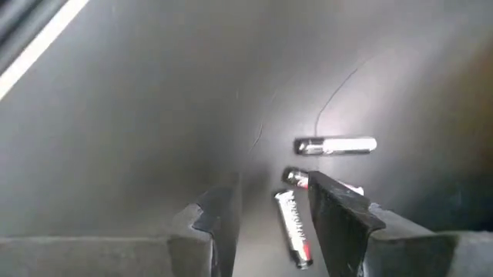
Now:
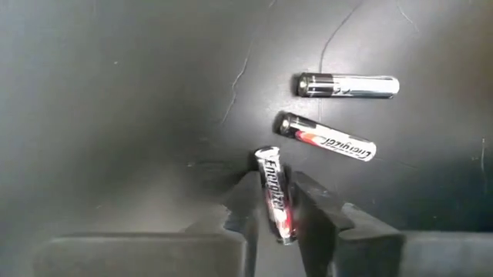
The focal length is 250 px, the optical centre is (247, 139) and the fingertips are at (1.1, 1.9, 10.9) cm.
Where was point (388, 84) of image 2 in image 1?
[367, 142]
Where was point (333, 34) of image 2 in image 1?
[323, 108]
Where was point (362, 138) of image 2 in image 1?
[350, 184]
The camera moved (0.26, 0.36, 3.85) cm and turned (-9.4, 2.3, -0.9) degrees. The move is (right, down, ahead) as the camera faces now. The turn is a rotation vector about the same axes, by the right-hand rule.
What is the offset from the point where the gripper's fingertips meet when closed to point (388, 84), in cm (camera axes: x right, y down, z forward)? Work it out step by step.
In image 1: (367, 142)
Lens distortion: small
Corrected for the turn = (367, 142) rotated by (9.4, -2.3, 0.9) degrees = (356, 103)
Disparity in x = 356 - 388 = -32 px
Pixels from centre = 356 - 247 = 109 px
Depth = (focal length * move right - pixels from centre * move ahead) / disparity = (250 * 0.26 - 109 * 3.85) / (-32) = (65 - 419.65) / (-32) = -354.65 / (-32) = 11.1 cm
Right of the camera = (x - centre x) * depth / focal length = (388 - 247) * 11.1 / 250 = 6.3 cm
Down from the camera = (y - centre y) * depth / focal length = (84 - 139) * 11.1 / 250 = -2.4 cm
Offset = (right, down, depth) - fingertips = (6.3, -2.4, 11.1) - (1.1, 1.9, 10.9) = (5.2, -4.3, 0.2) cm
Between the fingers? no
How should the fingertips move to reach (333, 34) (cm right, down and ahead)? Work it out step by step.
In image 1: (323, 108)
Lens distortion: small
Corrected for the turn = (323, 108) rotated by (9.4, -2.3, 0.9) degrees = (315, 67)
Disparity in y = 67 - 34 = 33 px
Pixels from centre = 67 - 139 = -72 px
Depth = (focal length * move down - pixels from centre * move ahead) / disparity = (250 * 0.36 - (-72) * 3.85) / 33 = (90 - (-277.2)) / 33 = 367.2 / 33 = 11.1 cm
Right of the camera = (x - centre x) * depth / focal length = (333 - 247) * 11.1 / 250 = 3.8 cm
Down from the camera = (y - centre y) * depth / focal length = (34 - 139) * 11.1 / 250 = -4.7 cm
Offset = (right, down, depth) - fingertips = (3.8, -4.7, 11.1) - (1.1, 1.9, 10.9) = (2.7, -6.6, 0.2) cm
Between the fingers? no
